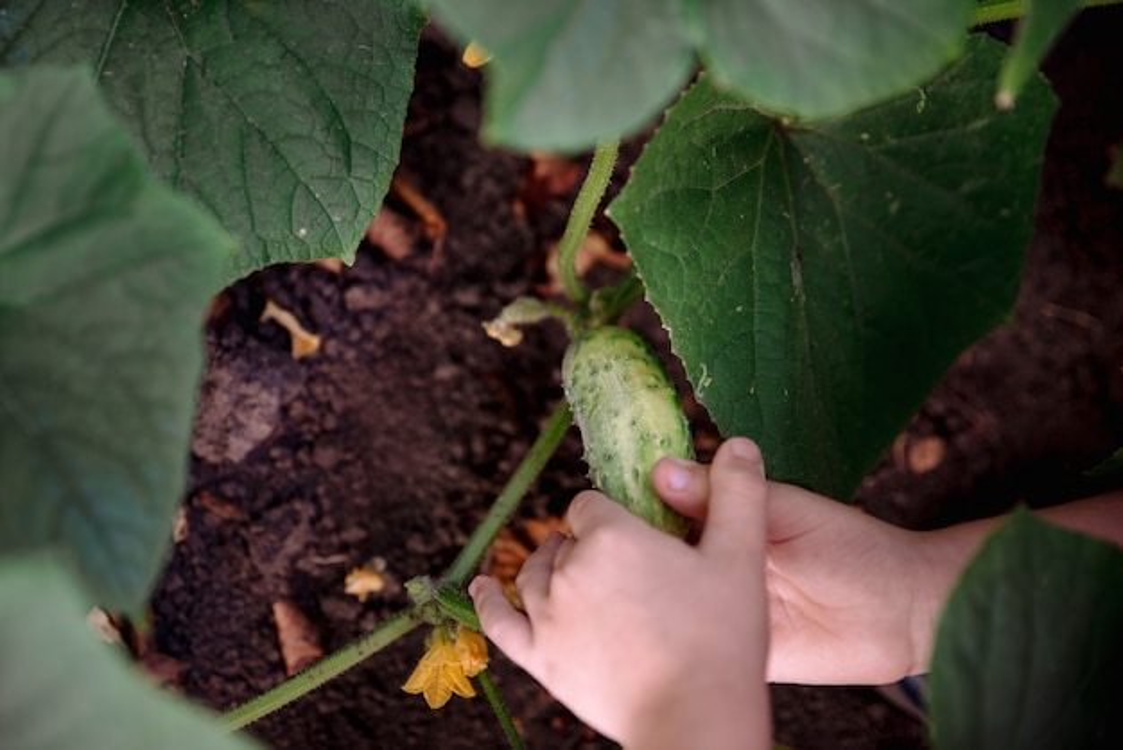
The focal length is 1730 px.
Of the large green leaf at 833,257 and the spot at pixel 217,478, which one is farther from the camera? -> The spot at pixel 217,478 is deeper.
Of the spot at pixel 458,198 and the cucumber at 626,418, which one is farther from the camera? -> The spot at pixel 458,198 is deeper.
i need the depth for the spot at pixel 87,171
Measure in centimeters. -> 47.5 cm from the camera.
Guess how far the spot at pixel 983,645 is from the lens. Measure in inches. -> Close to 19.5 in.
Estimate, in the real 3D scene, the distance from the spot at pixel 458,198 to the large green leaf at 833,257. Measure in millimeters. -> My estimate is 239 mm.
